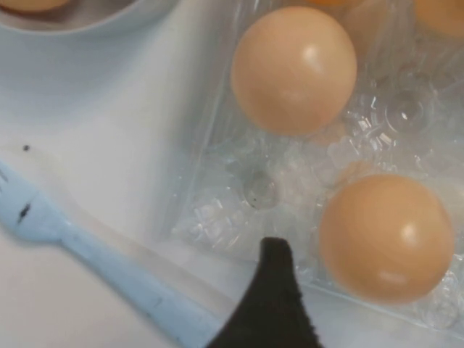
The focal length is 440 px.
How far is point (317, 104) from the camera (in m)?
0.152
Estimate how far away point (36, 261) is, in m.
0.237
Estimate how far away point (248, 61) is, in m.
0.151
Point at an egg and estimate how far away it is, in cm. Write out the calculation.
Pixel: (387, 235)
Opposite edges: (386, 175), (386, 303)
Apparent size = 303 - 175 = 128 px
Real size ~ 4.4 cm
Depth = focal length * real size / apparent size = 440 * 4.4 / 128 = 15.1 cm
